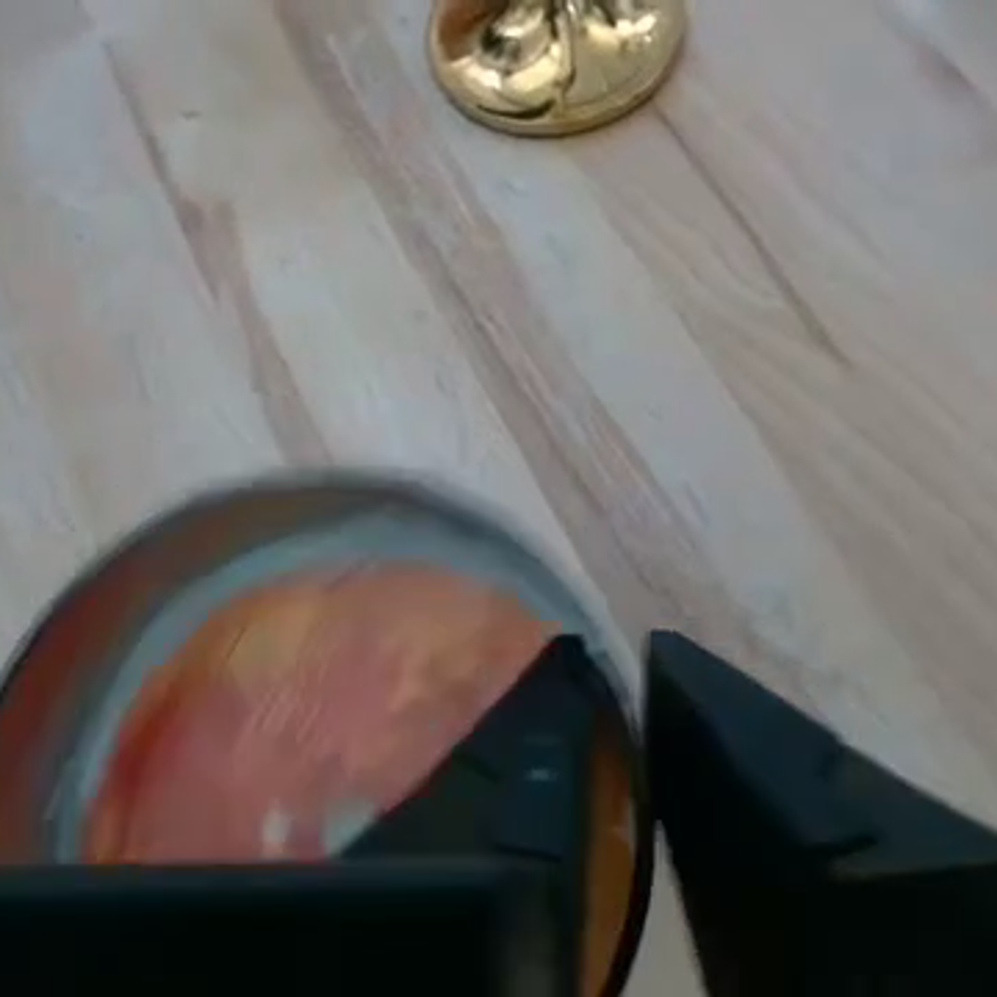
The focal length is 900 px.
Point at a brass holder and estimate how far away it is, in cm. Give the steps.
Pixel: (546, 65)
Opposite edges: (433, 67), (668, 67)
Apparent span = 668 − 433 = 235 px
Actual span ≈ 6.2 cm
Depth = focal length × actual span / apparent span = 900 × 6.2 / 235 = 23.7 cm
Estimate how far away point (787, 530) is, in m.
0.189
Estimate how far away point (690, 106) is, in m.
0.230
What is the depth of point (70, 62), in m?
0.260
